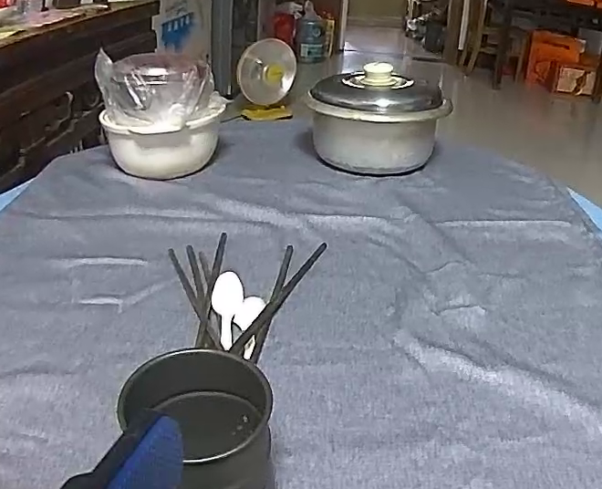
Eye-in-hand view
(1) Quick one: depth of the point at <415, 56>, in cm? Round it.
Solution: ~469cm
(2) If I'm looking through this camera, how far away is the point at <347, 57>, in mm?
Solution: ~4434mm
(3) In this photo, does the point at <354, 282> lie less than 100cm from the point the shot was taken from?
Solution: Yes
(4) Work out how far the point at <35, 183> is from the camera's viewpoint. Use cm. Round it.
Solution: ~74cm
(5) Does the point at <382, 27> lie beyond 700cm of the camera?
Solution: No
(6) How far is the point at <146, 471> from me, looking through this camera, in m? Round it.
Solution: ~0.10m
